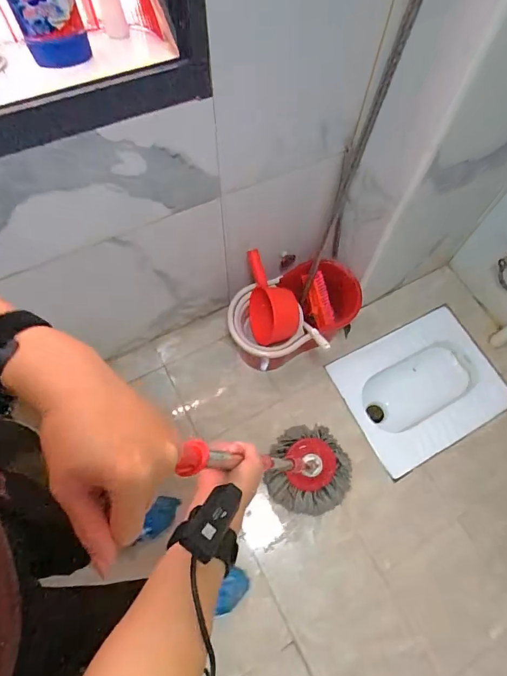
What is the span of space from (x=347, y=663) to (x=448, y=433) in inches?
28.16

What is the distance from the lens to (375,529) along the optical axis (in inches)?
45.52

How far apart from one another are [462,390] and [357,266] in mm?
600

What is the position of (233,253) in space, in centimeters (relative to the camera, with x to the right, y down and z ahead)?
(-6.0, -26.7, 127.8)

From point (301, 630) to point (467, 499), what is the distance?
23.82 inches

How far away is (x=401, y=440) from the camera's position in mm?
1340

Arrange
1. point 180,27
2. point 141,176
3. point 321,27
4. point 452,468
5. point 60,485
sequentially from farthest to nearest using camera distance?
point 452,468 > point 321,27 > point 141,176 > point 180,27 > point 60,485

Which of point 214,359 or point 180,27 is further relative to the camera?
point 214,359

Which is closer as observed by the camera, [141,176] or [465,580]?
[141,176]

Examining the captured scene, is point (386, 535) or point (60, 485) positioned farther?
point (386, 535)

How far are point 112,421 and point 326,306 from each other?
1062 millimetres

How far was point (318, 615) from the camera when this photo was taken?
109.6cm

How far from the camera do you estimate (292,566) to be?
114.8cm

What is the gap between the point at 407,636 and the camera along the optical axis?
104.3cm

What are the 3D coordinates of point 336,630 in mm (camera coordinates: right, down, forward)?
(224, 778, 1075)

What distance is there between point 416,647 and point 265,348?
87.5cm

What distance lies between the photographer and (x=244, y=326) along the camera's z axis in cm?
128.1

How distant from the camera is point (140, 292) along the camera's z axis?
116.7 cm

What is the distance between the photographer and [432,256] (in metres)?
1.371

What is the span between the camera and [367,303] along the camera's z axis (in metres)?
1.498

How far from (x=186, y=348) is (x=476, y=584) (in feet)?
3.609

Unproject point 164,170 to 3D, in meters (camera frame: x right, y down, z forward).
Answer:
(-0.176, -0.337, 0.821)

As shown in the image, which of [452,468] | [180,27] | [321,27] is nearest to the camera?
[180,27]
